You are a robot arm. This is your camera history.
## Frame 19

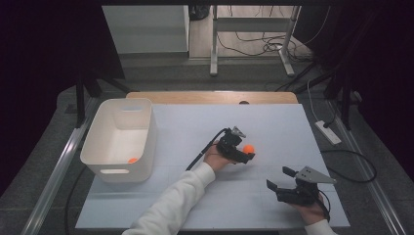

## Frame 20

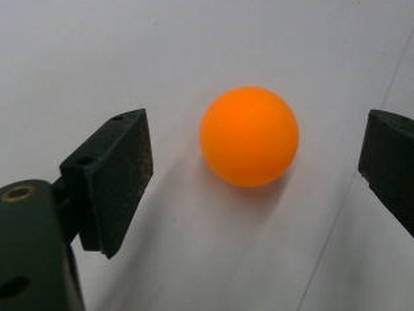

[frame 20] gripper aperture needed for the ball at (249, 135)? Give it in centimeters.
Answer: 3.6
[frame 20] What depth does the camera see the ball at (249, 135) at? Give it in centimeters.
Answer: 9.8
